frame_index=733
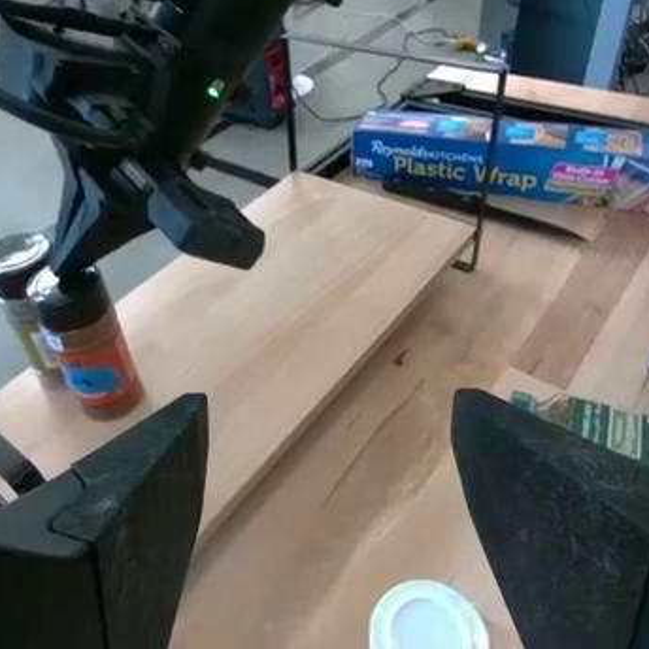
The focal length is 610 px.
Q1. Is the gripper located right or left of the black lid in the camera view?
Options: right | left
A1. right

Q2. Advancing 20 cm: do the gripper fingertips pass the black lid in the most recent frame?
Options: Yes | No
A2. No

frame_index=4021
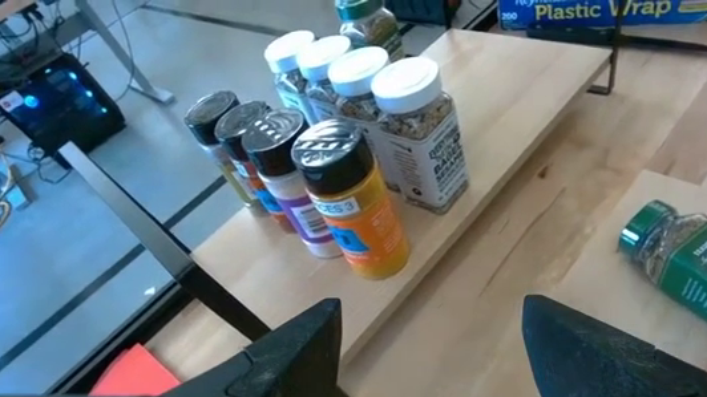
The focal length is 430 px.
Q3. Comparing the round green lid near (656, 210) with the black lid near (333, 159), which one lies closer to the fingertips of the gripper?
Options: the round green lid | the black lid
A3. the black lid

